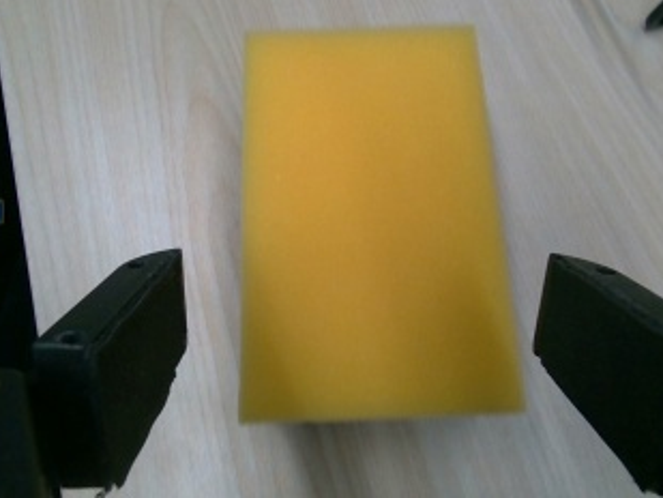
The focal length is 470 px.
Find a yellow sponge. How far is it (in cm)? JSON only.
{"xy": [376, 217], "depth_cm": 12.5}
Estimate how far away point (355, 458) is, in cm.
14.1
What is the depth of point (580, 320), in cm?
8.0
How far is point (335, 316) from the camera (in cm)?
11.9
